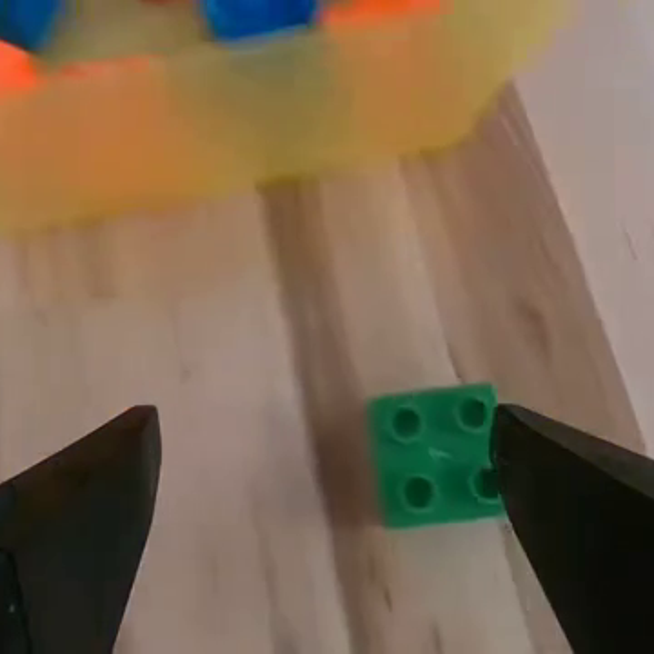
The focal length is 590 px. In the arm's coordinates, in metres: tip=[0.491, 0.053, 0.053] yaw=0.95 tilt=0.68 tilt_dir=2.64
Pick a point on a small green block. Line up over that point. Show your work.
Small green block: at (436, 456)
Where the gripper would land: (334, 458)
Gap right in the image ≈ 0.026 m
Gap up in the image ≈ -0.001 m
Image right, in the arm's axes = (cos(yaw), sin(yaw)) = (cos(0.95), sin(0.95)) = (0.582, 0.813)
Image up, in the arm's axes = (-sin(yaw), cos(yaw)) = (-0.813, 0.582)
Move = gap right · image right + gap up · image up = 0.026 · (0.582, 0.813) + (-0.001) · (-0.813, 0.582) = (0.016, 0.021) m
Target = tip + move = (0.491, 0.053) + (0.016, 0.021) = (0.507, 0.074) m
Distance to move = √(0.016² + 0.021²) = 0.026 m
Already lined up (within 0.02 m)? 0.026 ≥ 0.02, so no
